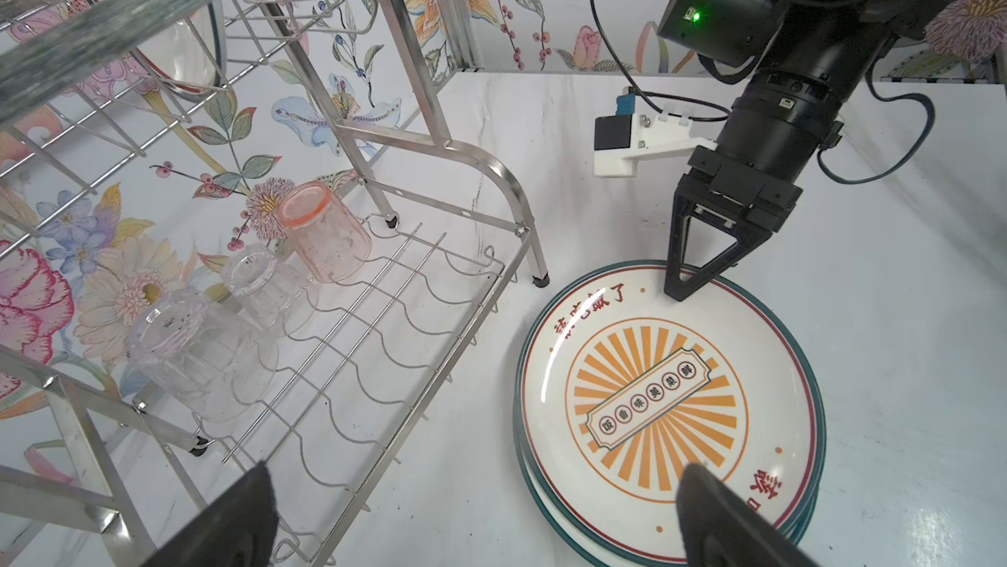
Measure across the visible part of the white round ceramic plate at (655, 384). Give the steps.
Physical size ≈ 20.1 cm
Opposite edges: (531, 460), (805, 360)
Size in pixels = √((805 - 531)² + (460 - 360)²) = 292 px
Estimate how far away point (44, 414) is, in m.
0.436
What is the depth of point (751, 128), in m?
0.270
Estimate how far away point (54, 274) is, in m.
0.424
